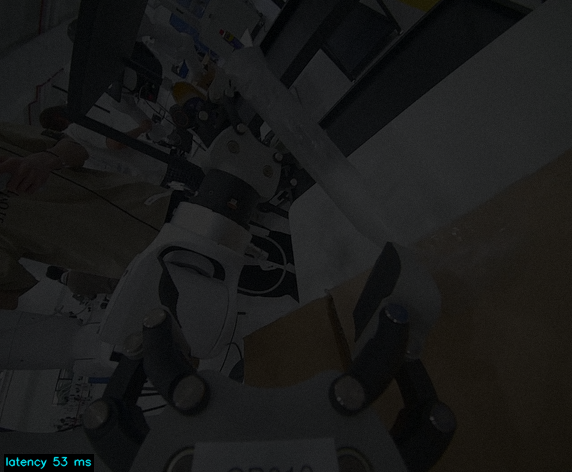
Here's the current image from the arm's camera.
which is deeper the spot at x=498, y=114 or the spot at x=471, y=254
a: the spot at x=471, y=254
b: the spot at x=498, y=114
b: the spot at x=498, y=114
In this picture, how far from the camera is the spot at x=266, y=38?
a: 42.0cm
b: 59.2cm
b: 59.2cm
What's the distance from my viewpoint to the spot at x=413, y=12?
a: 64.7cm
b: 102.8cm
b: 102.8cm
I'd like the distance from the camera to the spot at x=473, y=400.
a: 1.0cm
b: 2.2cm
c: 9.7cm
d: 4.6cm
c: 9.7cm
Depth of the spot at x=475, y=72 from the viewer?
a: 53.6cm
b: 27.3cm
b: 27.3cm
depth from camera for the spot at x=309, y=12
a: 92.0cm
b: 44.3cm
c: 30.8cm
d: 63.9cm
b: 44.3cm
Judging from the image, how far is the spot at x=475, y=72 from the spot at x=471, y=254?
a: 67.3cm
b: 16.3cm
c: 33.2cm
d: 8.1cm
c: 33.2cm
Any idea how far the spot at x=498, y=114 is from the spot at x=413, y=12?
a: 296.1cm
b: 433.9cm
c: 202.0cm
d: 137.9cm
d: 137.9cm
